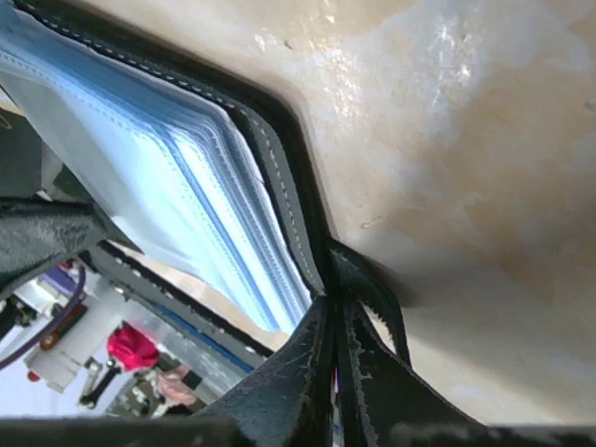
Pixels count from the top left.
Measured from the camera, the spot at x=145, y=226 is 16.3 cm away.
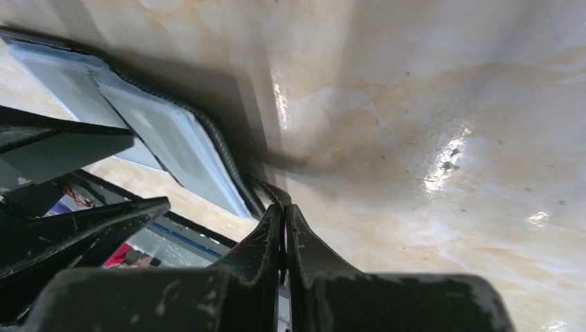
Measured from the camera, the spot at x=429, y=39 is 7.2 cm away.
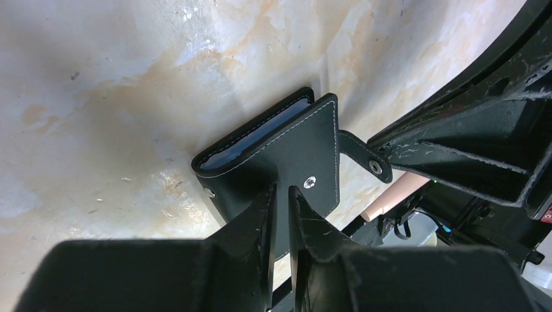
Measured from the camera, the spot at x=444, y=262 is 3.2 cm away.
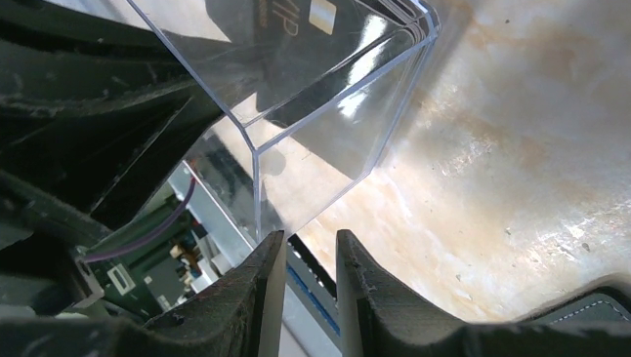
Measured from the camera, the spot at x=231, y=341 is 6.3 cm away.
